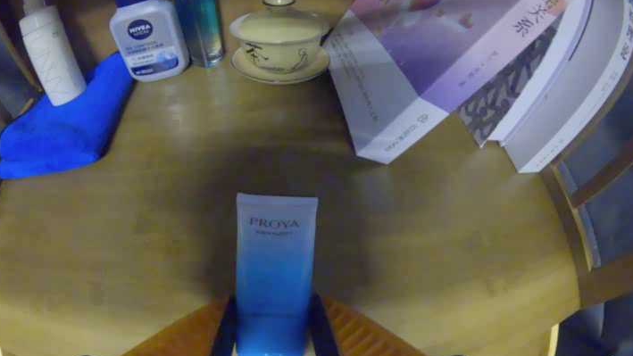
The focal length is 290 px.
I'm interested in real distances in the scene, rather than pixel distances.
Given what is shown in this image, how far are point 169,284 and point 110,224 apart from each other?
7.1cm

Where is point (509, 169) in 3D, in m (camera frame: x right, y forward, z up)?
(0.178, 0.219, 0.011)

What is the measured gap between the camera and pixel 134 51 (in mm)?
208

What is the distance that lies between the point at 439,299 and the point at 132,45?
1.130 feet

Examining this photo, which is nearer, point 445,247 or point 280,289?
point 280,289

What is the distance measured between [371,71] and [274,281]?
0.166m

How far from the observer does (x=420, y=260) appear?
17.1cm

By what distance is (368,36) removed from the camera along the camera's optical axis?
196 millimetres

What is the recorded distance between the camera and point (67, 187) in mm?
175

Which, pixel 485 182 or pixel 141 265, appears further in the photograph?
pixel 485 182

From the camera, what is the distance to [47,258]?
137 millimetres

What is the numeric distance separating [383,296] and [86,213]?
0.223 metres

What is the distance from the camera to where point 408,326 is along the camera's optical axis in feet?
0.478

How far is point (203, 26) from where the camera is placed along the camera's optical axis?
22.9 cm

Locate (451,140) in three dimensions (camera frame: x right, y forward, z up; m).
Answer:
(0.120, 0.233, 0.038)

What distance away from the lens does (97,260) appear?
0.147 metres

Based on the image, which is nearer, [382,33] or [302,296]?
[302,296]
